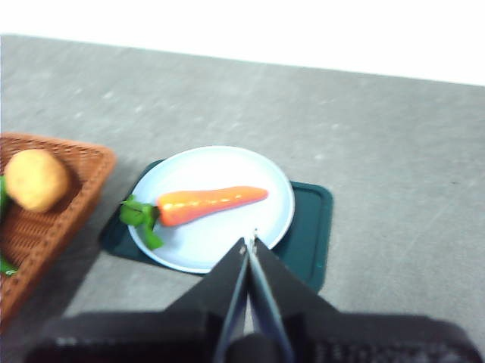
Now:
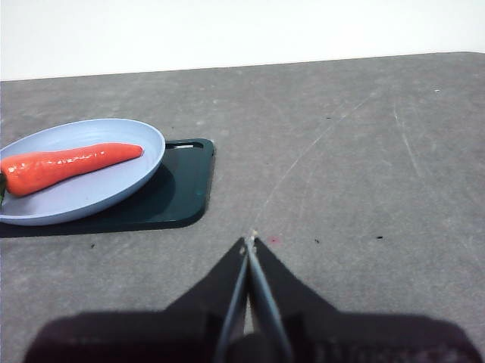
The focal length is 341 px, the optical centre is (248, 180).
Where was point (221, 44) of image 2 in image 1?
[350, 48]
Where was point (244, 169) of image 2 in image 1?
[361, 237]
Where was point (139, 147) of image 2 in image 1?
[267, 192]
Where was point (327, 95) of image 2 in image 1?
[458, 145]
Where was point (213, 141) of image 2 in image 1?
[331, 189]
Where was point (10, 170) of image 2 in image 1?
[165, 207]
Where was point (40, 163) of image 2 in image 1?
[189, 203]
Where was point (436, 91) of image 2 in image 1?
out of view
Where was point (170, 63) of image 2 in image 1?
[291, 57]
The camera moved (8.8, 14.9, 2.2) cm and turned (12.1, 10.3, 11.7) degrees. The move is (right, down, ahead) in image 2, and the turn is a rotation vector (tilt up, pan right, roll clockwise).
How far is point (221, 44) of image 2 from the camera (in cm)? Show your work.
In image 1: (350, 48)
Lens distortion: small
Corrected for the turn = (350, 48) rotated by (-12.1, -10.3, -11.7) degrees = (263, 118)
Shift in y = 118 - 44 = 74 px
Pixels from centre = 118 - 180 = -62 px
Depth = (focal length · move down - pixels from centre · move ahead) / shift = (341 · 14.9 - (-62) · 2.2) / 74 = (5080.9 - (-136.4)) / 74 = 5217.3 / 74 = 70.5 cm
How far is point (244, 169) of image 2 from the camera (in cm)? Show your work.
In image 1: (361, 237)
Lens distortion: small
Corrected for the turn = (361, 237) rotated by (-12.1, -10.3, -11.7) degrees = (317, 291)
Shift in y = 291 - 169 = 122 px
Pixels from centre = 291 - 180 = 111 px
Depth = (focal length · move down - pixels from centre · move ahead) / shift = (341 · 14.9 - 111 · 2.2) / 122 = (5080.9 - 244.2) / 122 = 4836.7 / 122 = 39.6 cm
